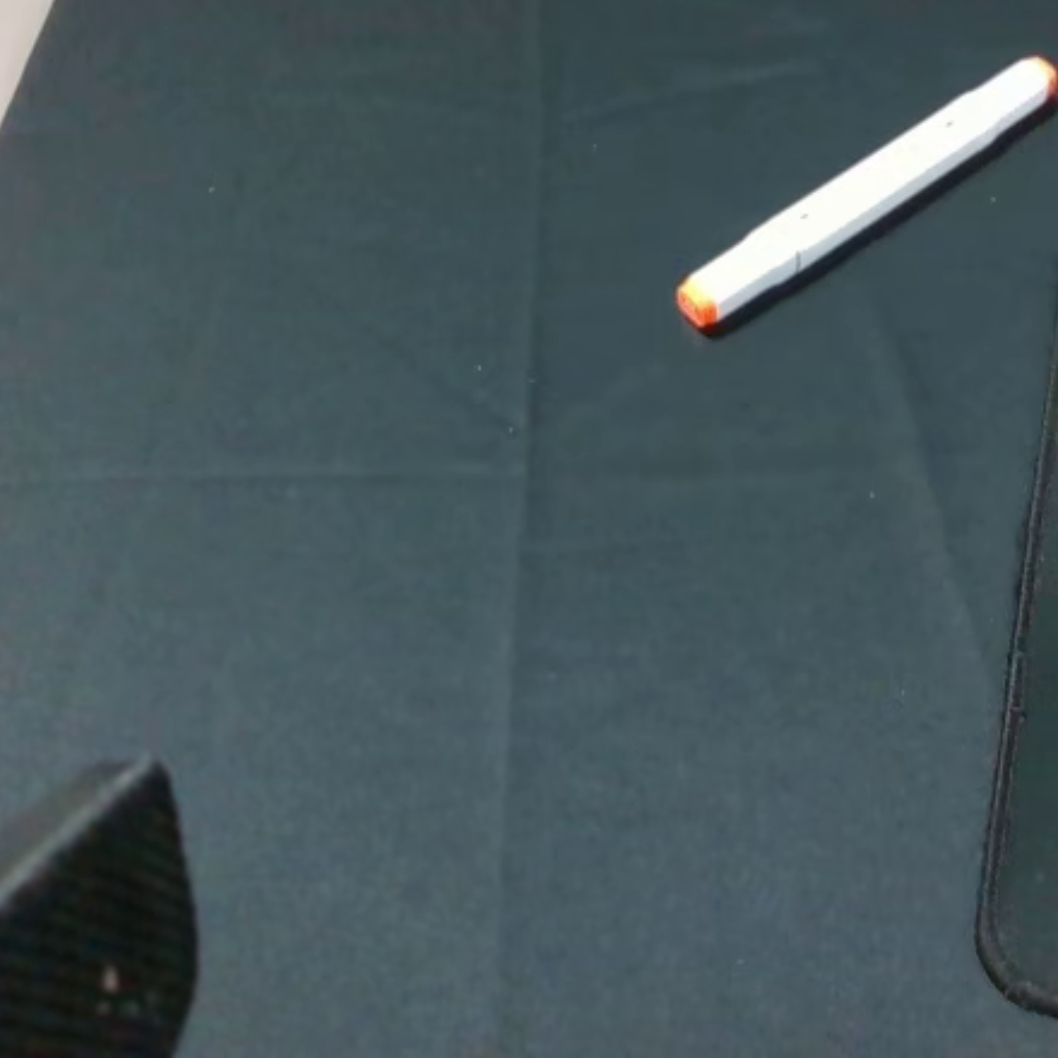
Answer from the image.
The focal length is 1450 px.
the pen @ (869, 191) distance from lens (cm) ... 44.8
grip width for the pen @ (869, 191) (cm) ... 1.9
